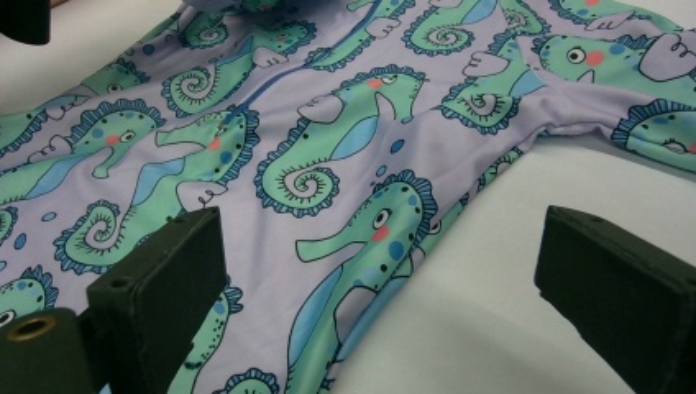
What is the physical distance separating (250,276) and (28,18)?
21.9 centimetres

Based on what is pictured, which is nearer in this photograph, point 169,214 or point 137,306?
point 137,306

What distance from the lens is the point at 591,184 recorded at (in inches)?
5.98

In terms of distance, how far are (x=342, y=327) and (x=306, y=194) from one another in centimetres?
6.6

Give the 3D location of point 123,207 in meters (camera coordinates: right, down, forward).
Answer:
(-0.107, 0.005, 0.170)

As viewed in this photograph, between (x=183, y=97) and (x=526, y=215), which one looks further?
(x=183, y=97)

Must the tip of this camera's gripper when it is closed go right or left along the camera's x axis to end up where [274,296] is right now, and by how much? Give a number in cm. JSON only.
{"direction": "left", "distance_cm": 3.6}

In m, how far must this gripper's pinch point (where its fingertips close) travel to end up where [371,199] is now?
0.04

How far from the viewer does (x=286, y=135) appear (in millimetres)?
186

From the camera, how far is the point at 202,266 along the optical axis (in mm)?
83

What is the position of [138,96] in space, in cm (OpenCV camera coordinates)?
(-12.9, -6.2, 21.9)

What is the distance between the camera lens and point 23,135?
220 millimetres

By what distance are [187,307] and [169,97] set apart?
180mm

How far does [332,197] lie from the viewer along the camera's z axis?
162 millimetres

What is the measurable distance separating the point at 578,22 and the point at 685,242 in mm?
159

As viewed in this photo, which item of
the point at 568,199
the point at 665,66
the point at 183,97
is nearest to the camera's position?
the point at 568,199

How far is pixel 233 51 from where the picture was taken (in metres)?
0.24

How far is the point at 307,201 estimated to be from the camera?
6.41 inches

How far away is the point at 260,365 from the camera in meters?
0.12

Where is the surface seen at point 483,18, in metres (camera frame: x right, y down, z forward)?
(0.089, -0.116, 0.232)

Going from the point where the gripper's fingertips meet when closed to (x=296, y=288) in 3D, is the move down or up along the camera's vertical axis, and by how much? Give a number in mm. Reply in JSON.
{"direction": "down", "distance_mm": 29}

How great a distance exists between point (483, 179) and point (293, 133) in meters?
0.10

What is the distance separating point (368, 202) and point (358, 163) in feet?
0.09

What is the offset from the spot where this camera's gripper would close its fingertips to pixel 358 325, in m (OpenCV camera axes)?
(-0.005, 0.038, 0.010)

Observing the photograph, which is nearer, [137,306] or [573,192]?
[137,306]

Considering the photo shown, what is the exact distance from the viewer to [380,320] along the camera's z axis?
128mm

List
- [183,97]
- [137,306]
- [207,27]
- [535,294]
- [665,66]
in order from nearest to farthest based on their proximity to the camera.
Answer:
[137,306] → [535,294] → [665,66] → [183,97] → [207,27]
